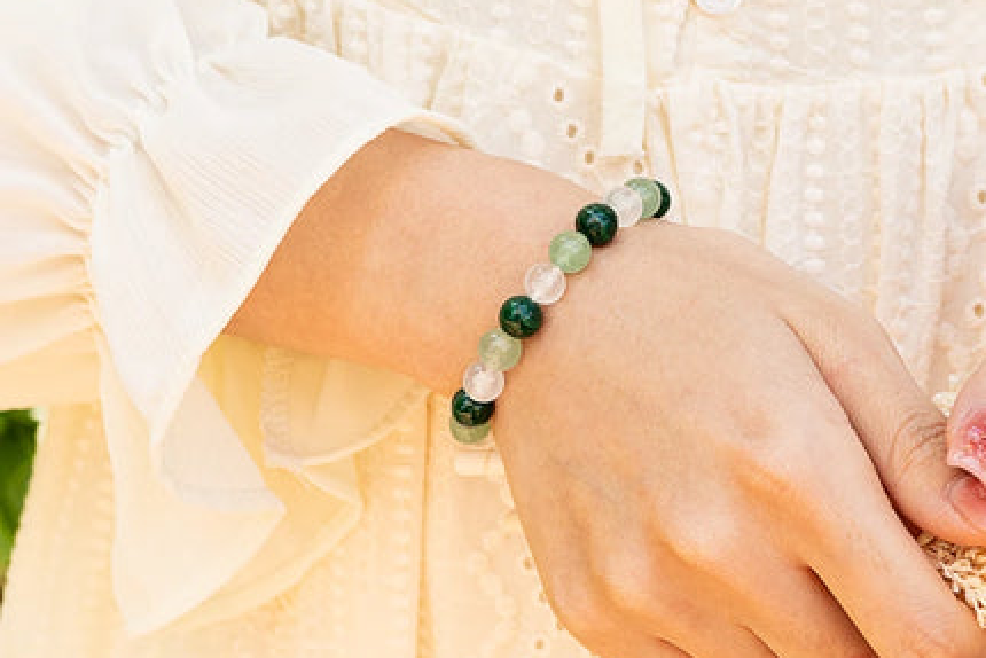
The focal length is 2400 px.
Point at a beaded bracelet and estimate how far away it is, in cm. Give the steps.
Pixel: (546, 294)
Opposite edges: (450, 432), (640, 177)
Span in pixels = sqrt((640 - 450)^2 + (432 - 177)^2) = 318 px
Physical span: about 6.0 cm
Depth = focal length * physical span / span in pixels = 2400 * 6.0 / 318 = 45.3 cm
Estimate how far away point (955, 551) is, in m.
0.44
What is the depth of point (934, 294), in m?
0.53
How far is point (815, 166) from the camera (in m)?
0.53
